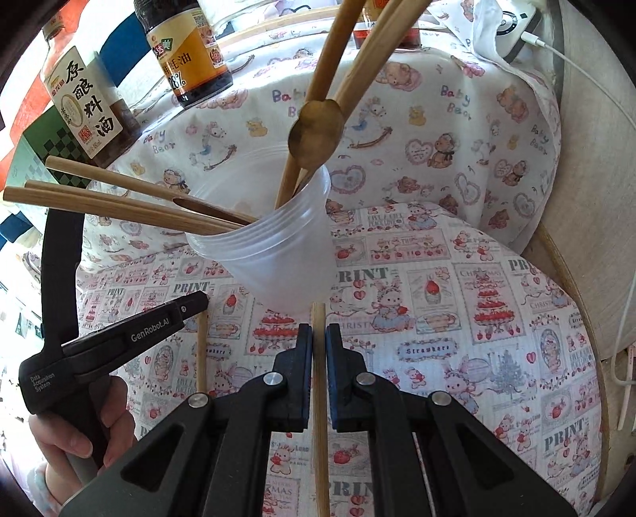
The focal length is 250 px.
**Question:** Tell me whether the surface at 266,270 is closer to the camera than the surface at 446,208.
**Answer:** Yes.

**Question:** Distance from camera to the surface at 456,362: does it exceed 200 millimeters?
**Answer:** No.

**Question:** How much larger is the depth of the surface at 343,249 than that of the surface at 361,154? A rough figure will do. Tell me briefly.
**Answer:** Something like 30 millimeters.

**Question:** I want to know how far the surface at 456,362 is from the surface at 212,308. A rough figure will do. Tell me briefly.
**Answer:** Best guess: 216 millimeters.

**Question:** depth from camera for the surface at 366,279
A rough figure will do. Tell me briefly.
**Answer:** Depth: 200 millimeters.

**Question:** From where this photo was taken, how far away is the surface at 212,308? A rough figure will do. Tell me briefly.
**Answer:** About 219 millimeters from the camera.

